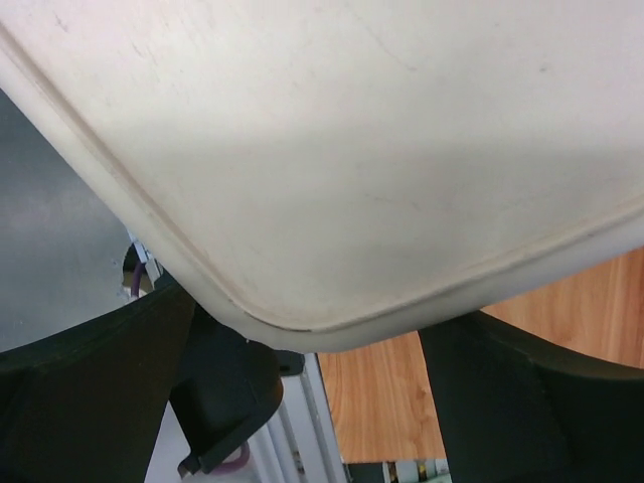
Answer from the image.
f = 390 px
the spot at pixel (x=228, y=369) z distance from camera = 18.9cm.
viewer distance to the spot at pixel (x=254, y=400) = 20.1cm.
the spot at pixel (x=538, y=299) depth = 30.1cm.
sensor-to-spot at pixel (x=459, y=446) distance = 10.5cm.
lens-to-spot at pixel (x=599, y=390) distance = 5.3cm.
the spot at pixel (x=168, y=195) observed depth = 10.3cm.
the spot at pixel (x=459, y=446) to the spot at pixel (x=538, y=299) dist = 23.7cm.
